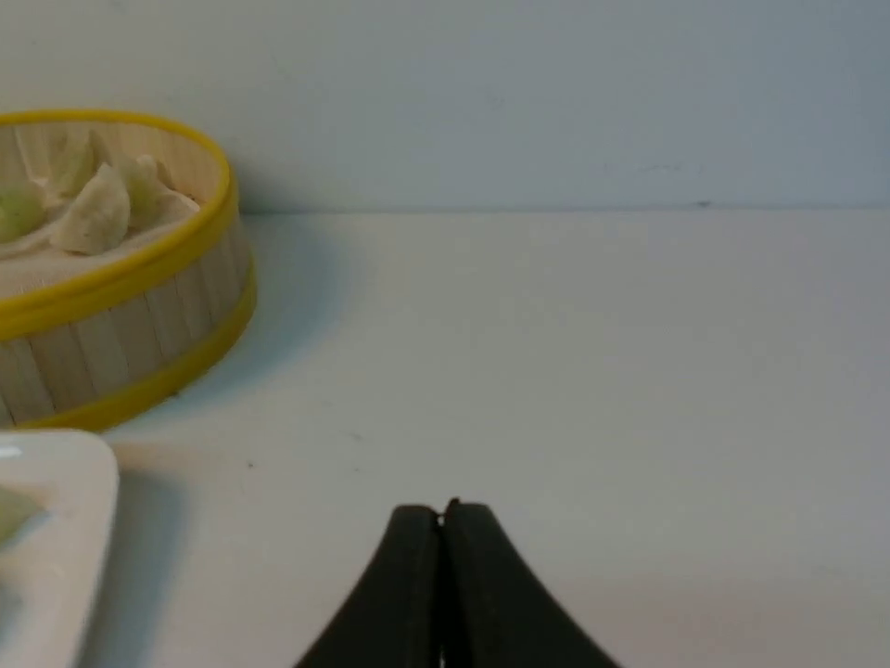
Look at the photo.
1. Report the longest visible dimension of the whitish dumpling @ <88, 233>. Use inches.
2.0 inches
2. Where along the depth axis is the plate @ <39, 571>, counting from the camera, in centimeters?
32.4 centimeters
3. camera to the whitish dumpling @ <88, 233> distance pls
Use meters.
0.487 meters
